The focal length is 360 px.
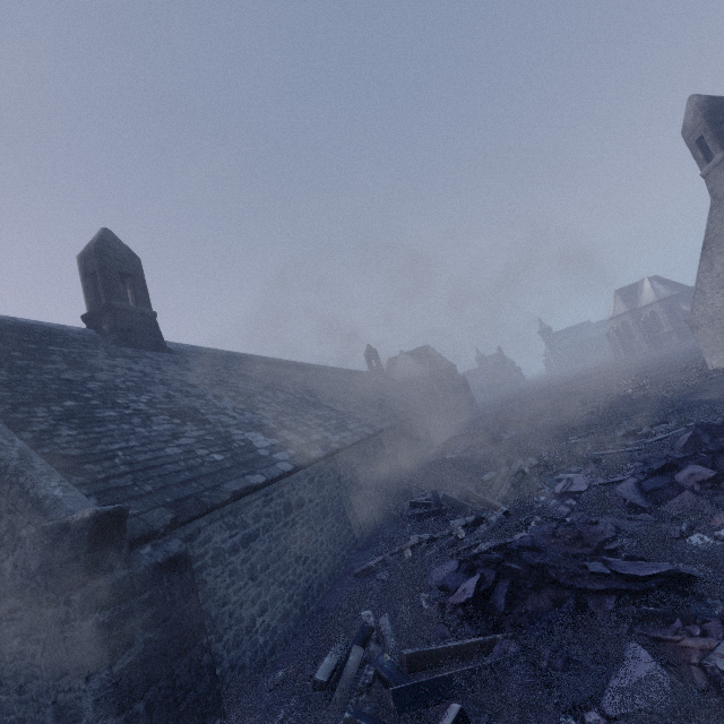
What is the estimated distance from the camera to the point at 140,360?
11141 millimetres

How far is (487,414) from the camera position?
42844mm

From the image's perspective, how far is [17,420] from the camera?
5703 mm

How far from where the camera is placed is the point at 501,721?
323 cm

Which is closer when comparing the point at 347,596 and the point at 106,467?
the point at 106,467

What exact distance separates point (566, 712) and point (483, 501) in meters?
6.15

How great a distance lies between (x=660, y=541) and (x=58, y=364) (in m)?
12.2

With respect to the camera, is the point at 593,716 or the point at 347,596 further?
the point at 347,596

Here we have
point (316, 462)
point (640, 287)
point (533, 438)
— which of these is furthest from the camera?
point (640, 287)

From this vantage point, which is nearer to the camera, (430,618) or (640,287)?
(430,618)

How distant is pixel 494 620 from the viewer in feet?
15.6

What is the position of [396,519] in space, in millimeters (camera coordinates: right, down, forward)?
(978, 4475, 10266)

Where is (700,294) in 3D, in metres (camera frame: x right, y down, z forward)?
(19.22, -3.82, 20.53)

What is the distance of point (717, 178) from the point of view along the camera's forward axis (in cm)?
1689

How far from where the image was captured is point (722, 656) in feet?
11.1

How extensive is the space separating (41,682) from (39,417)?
380cm

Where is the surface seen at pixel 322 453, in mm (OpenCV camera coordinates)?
(-1076, 2510, 9977)

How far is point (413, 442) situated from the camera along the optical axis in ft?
72.2

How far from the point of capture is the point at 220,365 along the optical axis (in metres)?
15.1

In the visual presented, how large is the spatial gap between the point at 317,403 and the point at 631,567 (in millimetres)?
12319

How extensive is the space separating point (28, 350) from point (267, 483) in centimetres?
653

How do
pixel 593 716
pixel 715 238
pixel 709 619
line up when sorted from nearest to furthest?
pixel 593 716, pixel 709 619, pixel 715 238

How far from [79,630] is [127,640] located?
0.47m
